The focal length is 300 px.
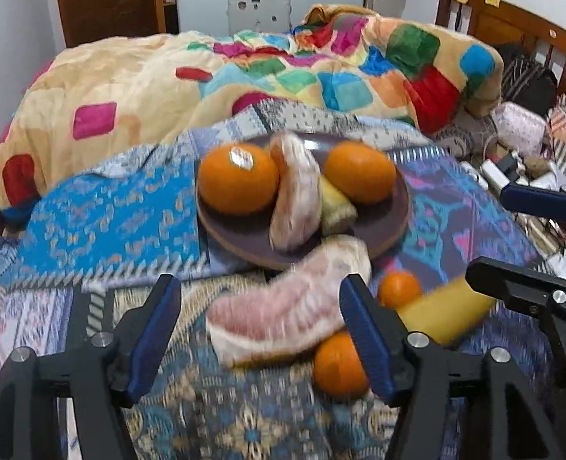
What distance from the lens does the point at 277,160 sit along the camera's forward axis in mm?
239

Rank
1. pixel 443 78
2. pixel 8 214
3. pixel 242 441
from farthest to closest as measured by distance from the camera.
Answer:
pixel 443 78 → pixel 8 214 → pixel 242 441

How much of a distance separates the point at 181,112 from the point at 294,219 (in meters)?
0.387

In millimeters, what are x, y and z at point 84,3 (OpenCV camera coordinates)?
(-1573, -1791, 1504)

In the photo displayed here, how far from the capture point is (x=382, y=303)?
18.8 centimetres

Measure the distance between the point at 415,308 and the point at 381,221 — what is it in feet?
0.341

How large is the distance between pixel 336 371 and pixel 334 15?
44.41 inches

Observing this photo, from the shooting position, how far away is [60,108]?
45.7 cm

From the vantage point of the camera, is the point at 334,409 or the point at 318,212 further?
the point at 318,212

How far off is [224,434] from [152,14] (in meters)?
2.578

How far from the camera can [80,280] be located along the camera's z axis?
0.685 feet

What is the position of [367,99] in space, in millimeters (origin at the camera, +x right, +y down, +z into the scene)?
(178, -265, 566)

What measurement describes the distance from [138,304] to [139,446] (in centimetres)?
10.5

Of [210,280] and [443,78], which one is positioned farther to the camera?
[443,78]

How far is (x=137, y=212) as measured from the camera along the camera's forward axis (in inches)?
10.45

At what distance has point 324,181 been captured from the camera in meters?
0.246

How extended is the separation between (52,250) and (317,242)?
24.4cm

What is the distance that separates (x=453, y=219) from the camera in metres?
0.269

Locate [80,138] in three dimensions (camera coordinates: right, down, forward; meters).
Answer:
(-0.364, -0.159, 0.437)

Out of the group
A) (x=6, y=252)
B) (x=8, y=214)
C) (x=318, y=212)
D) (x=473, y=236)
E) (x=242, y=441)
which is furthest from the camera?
(x=8, y=214)

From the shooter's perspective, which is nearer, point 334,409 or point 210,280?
point 334,409

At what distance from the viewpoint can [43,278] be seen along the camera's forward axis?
20.5 centimetres

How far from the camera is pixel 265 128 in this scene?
429mm
